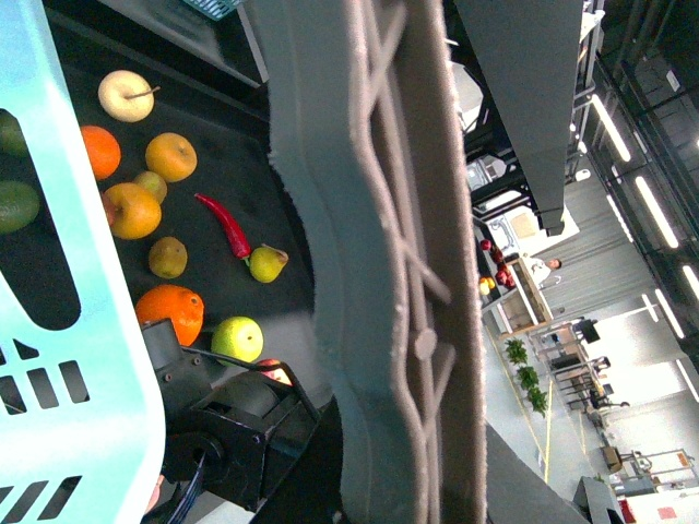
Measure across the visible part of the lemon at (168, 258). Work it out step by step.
True size ≈ 5.4 cm
Endpoints: (149, 258), (187, 258)
Apparent size = 187 - 149 = 38 px
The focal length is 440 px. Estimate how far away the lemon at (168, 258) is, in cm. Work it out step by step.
Distance = focal length · true size / apparent size = 440 · 5.4 / 38 = 62.5 cm
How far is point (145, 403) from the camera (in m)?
0.21
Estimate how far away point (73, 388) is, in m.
0.23
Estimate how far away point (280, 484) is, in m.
0.06
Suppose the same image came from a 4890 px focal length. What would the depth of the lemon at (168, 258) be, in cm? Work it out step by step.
Distance = focal length · true size / apparent size = 4890 · 5.4 / 38 = 694.9 cm
